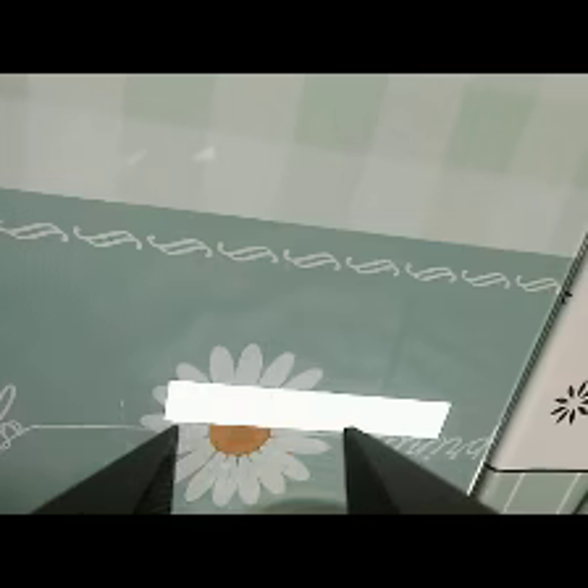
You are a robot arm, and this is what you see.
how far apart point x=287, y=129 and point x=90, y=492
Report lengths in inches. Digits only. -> 8.6
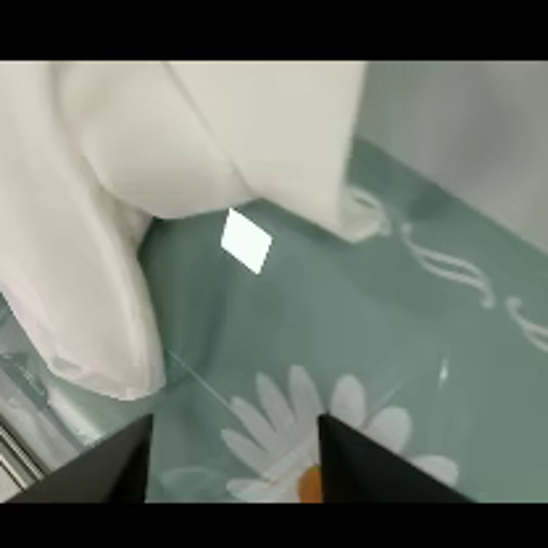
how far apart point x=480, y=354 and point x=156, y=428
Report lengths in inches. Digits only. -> 7.7
